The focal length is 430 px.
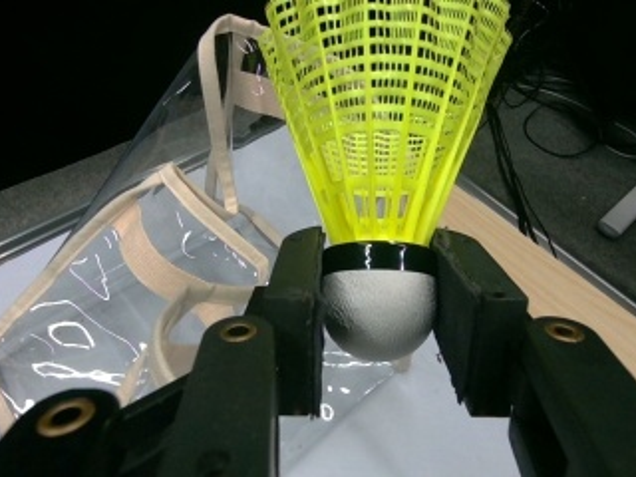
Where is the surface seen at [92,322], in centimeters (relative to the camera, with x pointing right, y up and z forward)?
(-18.3, -6.9, 35.9)

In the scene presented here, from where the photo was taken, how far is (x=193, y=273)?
1.290 feet

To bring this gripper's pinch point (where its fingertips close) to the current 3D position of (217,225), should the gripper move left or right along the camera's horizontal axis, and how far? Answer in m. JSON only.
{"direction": "left", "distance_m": 0.080}

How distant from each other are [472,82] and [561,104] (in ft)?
6.071

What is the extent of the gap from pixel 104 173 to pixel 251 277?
1175 millimetres

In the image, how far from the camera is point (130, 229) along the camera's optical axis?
0.967 feet

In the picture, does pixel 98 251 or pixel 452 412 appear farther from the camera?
pixel 98 251

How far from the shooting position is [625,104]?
1.541 metres

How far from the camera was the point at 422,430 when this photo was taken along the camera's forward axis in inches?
12.36

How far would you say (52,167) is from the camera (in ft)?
3.852

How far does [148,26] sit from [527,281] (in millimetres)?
1027

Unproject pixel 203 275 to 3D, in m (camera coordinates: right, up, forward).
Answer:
(-0.102, -0.033, 0.392)

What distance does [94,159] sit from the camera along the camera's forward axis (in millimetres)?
1405

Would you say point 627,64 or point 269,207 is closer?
point 269,207

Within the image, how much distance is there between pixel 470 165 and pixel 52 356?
1.335m

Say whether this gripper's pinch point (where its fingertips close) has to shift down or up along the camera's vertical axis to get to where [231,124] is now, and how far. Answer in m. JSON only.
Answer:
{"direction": "up", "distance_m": 0.091}

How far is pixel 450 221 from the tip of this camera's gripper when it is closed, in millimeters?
370

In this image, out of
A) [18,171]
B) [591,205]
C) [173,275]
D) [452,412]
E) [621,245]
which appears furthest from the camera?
[591,205]

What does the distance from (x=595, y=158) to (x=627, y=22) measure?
447 mm

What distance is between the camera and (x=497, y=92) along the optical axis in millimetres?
1598

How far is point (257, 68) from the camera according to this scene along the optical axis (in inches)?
11.82

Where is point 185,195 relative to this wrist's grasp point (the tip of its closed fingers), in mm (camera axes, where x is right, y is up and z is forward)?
(-101, 34, 175)

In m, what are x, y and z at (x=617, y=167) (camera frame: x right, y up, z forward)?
(1.021, 0.241, 1.412)

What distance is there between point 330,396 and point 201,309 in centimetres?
13.8

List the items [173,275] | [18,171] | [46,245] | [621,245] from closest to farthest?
[173,275]
[46,245]
[18,171]
[621,245]

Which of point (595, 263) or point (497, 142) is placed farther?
point (497, 142)

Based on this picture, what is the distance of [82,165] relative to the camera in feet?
4.550
